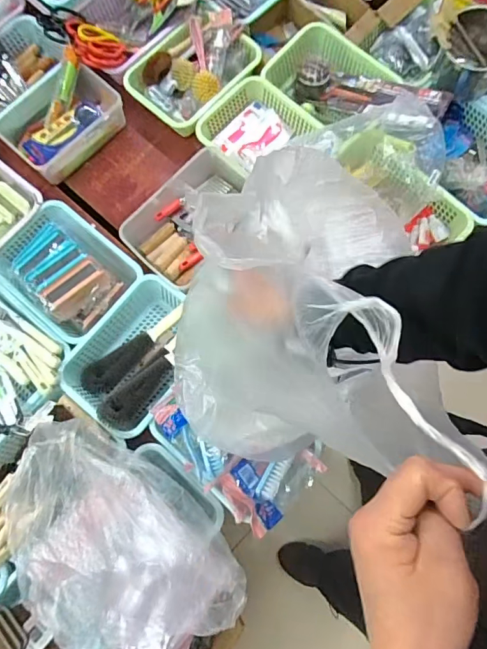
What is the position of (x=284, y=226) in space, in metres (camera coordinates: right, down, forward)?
(0.041, -0.098, 0.459)

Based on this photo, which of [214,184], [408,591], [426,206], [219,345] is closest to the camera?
[408,591]

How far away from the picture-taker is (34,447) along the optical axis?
0.842 meters

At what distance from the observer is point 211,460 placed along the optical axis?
83.0 centimetres

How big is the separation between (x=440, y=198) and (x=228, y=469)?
73.1 cm

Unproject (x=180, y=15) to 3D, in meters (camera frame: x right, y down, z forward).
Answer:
(-0.161, -0.797, 1.223)

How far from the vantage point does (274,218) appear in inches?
17.96

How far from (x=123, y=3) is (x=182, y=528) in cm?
133.8

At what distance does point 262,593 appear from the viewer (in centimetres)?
129.0

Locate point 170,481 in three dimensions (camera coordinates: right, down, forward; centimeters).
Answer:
(-13.9, 29.9, 84.8)

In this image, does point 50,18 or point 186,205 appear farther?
point 50,18

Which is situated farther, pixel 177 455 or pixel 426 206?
pixel 426 206

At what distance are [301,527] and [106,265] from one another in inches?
36.40

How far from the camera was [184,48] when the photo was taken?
3.952 ft

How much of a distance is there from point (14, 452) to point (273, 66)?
106.5 cm

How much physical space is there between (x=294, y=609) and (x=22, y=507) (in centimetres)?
86.9

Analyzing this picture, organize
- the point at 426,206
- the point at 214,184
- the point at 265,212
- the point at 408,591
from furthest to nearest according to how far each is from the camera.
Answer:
the point at 214,184 → the point at 426,206 → the point at 265,212 → the point at 408,591

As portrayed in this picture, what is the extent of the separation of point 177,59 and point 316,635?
1.624m

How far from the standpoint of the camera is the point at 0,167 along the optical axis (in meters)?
1.113

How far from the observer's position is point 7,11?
50.28 inches

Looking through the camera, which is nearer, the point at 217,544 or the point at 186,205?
the point at 217,544

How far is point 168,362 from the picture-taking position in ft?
3.068

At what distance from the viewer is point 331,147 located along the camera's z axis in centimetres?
105.1
